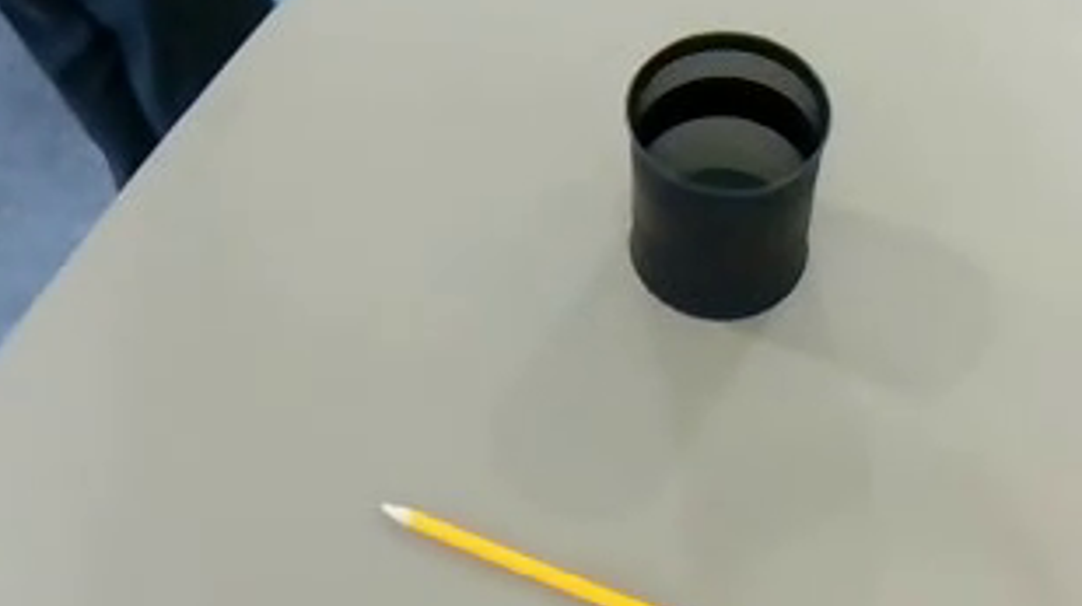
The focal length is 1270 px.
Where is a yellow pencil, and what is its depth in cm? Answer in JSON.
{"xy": [449, 534], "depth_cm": 53.8}
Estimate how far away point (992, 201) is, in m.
0.559
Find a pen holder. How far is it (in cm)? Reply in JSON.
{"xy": [723, 110], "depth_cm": 53.0}
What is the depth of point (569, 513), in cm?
53.7
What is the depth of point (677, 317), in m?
0.564
